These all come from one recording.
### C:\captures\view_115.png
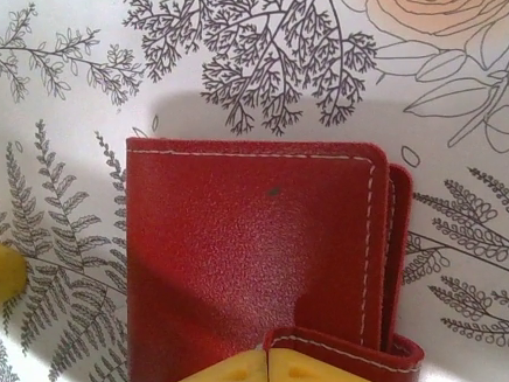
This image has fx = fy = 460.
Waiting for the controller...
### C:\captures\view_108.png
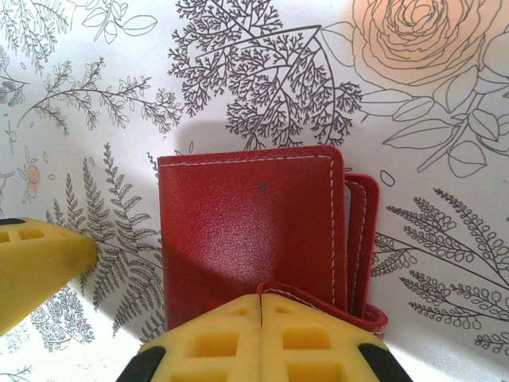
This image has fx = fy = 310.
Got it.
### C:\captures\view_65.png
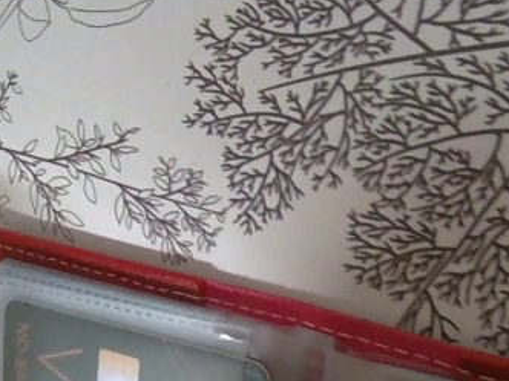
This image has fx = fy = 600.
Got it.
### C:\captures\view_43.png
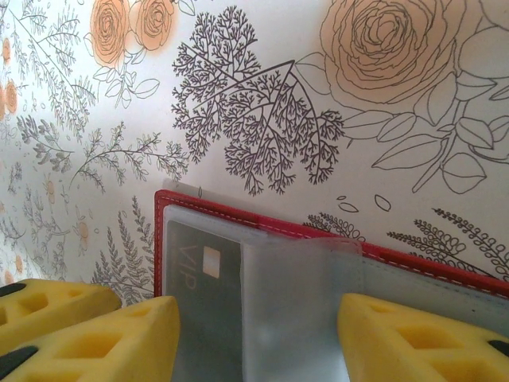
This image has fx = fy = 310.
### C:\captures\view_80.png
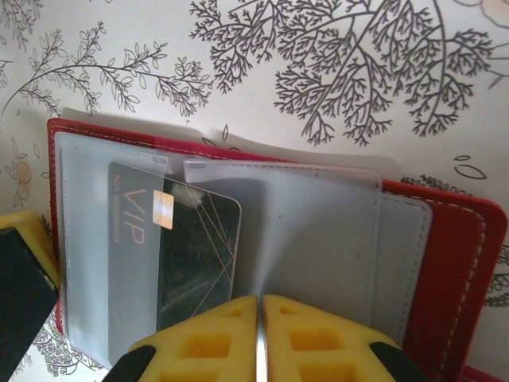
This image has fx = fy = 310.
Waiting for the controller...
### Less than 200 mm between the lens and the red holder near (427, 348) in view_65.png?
Yes.

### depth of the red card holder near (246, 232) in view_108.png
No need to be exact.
101 mm.

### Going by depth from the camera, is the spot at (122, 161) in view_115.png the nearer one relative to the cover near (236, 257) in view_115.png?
No.

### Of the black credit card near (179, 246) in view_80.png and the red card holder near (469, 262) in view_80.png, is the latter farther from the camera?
No.

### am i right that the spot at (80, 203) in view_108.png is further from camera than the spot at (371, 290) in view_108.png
Yes.

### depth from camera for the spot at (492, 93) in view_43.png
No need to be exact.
70 mm.

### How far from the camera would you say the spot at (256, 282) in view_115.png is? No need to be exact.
109 mm.

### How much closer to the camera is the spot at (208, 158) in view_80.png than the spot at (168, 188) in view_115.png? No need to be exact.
20 mm.

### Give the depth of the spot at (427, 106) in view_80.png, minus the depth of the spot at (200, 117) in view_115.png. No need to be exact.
-61 mm.

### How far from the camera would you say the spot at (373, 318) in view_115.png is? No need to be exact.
98 mm.

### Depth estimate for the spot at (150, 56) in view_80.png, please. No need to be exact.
106 mm.

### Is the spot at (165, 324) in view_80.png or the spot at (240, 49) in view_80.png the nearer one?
The spot at (240, 49) in view_80.png.

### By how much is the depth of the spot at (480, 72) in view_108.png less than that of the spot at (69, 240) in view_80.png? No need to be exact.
53 mm.

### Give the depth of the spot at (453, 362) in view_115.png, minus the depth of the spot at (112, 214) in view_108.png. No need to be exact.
-50 mm.

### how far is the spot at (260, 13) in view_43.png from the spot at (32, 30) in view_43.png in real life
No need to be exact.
213 mm.

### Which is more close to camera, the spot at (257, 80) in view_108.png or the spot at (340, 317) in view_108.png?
The spot at (340, 317) in view_108.png.

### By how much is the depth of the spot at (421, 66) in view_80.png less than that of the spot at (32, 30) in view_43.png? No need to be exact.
156 mm.

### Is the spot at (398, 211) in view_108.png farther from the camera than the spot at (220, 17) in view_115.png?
No.

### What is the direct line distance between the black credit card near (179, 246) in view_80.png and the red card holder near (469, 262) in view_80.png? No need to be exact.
82 mm.

